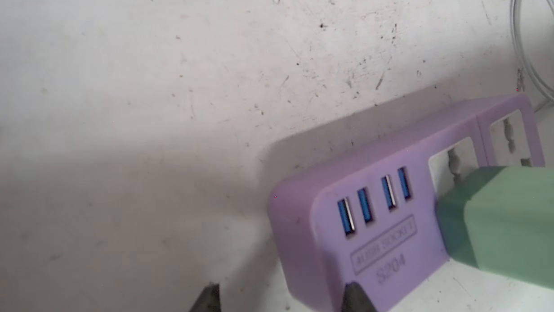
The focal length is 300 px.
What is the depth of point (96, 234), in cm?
9.5
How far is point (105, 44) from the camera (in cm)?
10.0
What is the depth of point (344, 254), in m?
0.101
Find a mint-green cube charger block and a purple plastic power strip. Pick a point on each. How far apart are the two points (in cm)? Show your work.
Mint-green cube charger block: pixel (533, 224), depth ≈ 9.5 cm
Purple plastic power strip: pixel (390, 252), depth ≈ 11.0 cm
Offset across the image ≈ 4.2 cm
Depth offset = 11.0 − 9.5 = 1.5 cm
Distance = √(offset across the image² + depth offset²) = √(4.2² + 1.5²) = 4.5 cm
